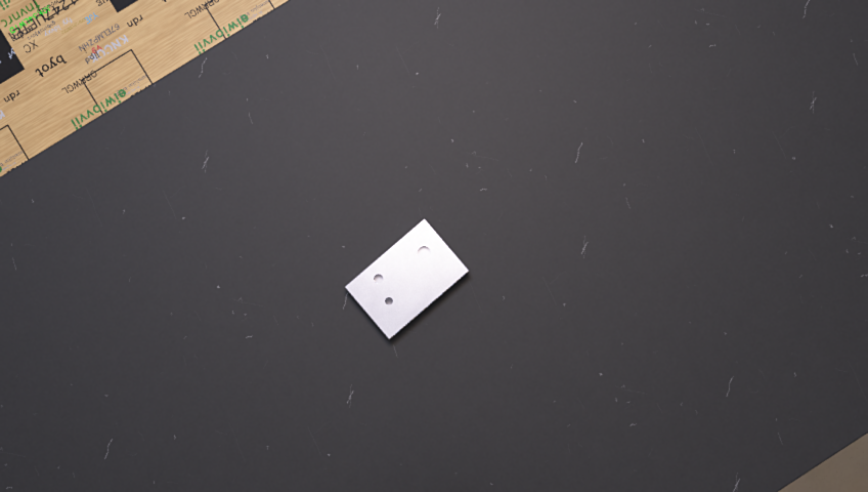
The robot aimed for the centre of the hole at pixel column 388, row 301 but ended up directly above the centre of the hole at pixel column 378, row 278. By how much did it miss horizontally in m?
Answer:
0.019 m.
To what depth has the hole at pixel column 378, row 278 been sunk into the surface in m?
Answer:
0.005 m.
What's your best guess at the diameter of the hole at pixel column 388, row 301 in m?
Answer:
0.006 m.
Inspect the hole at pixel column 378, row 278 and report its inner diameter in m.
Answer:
0.008 m.
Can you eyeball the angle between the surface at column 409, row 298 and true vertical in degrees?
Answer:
90°.
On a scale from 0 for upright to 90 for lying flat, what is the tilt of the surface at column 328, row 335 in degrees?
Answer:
90°.
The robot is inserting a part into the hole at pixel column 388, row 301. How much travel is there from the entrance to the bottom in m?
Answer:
0.009 m.
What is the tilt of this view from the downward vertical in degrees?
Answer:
3°.
